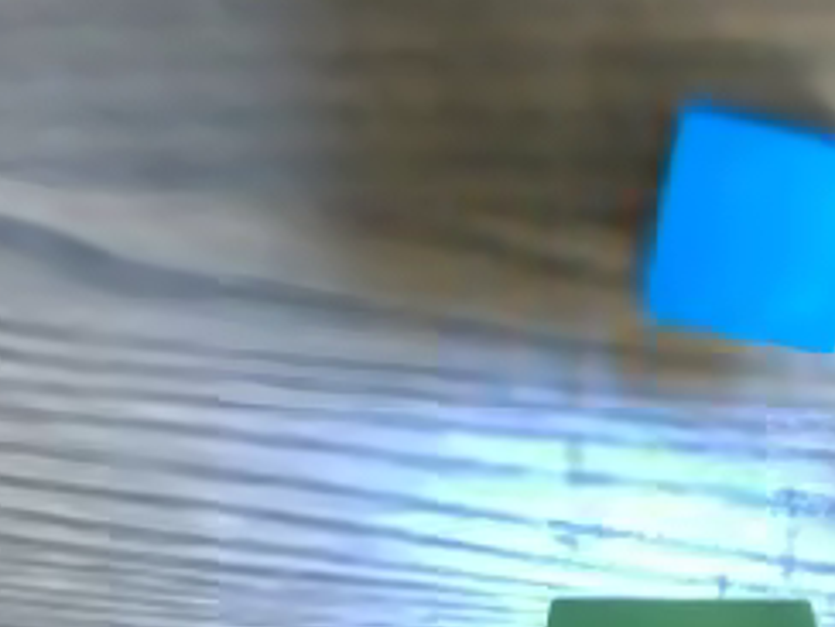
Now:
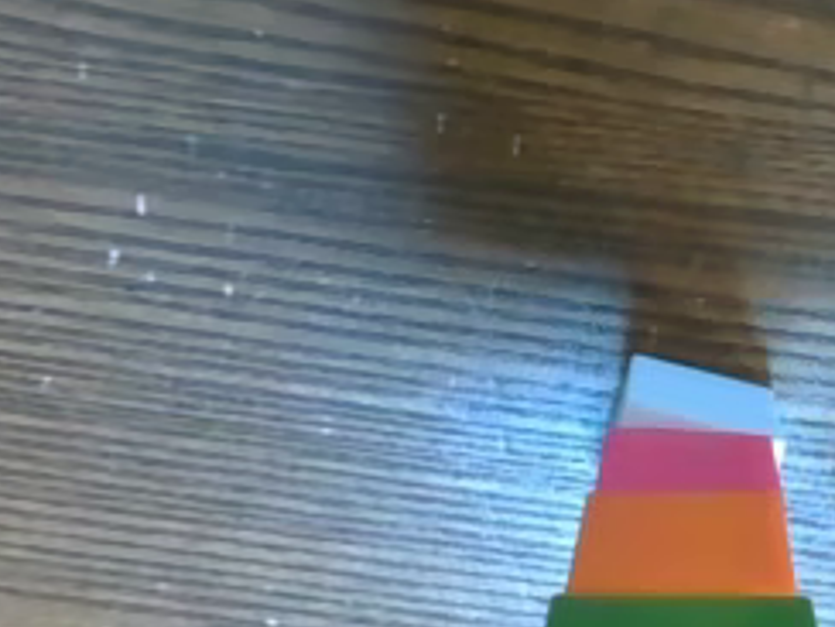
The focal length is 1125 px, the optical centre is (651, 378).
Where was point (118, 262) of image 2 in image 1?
out of view
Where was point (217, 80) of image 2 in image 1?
[185, 579]
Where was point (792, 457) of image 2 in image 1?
out of view
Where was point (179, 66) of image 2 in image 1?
[146, 567]
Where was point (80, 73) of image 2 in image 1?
[45, 575]
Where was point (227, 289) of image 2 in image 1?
out of view
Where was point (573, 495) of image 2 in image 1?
out of view
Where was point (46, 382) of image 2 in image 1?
out of view
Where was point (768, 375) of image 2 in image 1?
out of view
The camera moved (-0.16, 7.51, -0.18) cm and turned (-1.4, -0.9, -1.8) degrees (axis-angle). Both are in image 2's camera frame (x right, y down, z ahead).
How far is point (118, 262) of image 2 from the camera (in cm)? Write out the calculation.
Same point in image 1: out of view, so can't triangulate
Depth by eye ≈ 19.4 cm
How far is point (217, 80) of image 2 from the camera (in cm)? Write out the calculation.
Same point in image 1: (185, 579)
Lens distortion: small
With the camera's turn undone = (185, 579) rotated by (1.4, 0.9, 1.8) degrees = (202, 535)
Shift in y = 535 - 80 = 455 px
Pixels from centre = 535 - 378 = 157 px
Depth = (focal length × move down - pixels from centre × move ahead) / shift = (1125 × 7.51 - 157 × (-0.18)) / 455 = (8448.75 - (-28.26)) / 455 = 8477.01 / 455 = 18.6 cm
